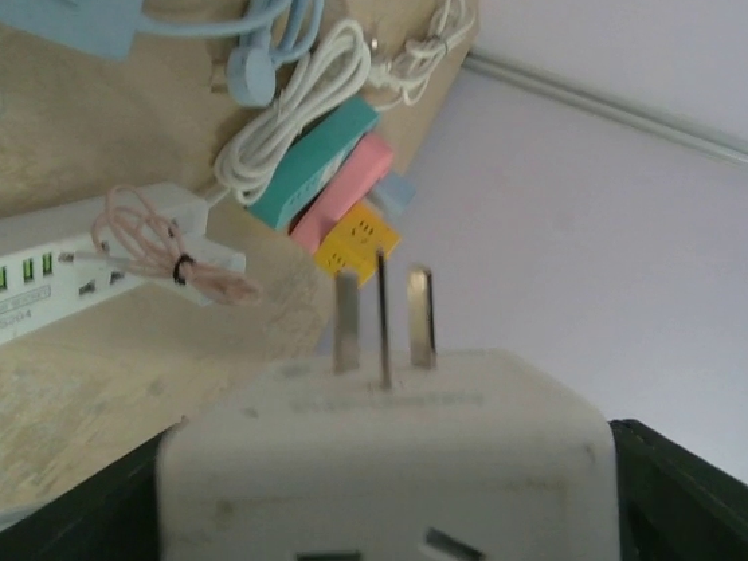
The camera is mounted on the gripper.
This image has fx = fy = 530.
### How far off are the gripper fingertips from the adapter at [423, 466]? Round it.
roughly 4 cm

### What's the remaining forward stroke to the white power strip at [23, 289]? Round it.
roughly 15 cm

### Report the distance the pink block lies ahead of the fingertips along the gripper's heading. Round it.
roughly 42 cm

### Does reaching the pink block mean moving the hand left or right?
left

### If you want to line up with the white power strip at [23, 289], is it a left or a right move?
left

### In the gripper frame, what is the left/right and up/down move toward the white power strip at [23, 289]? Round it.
left 18 cm, down 5 cm

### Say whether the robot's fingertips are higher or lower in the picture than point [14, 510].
higher

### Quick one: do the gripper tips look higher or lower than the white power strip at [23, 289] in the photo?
lower

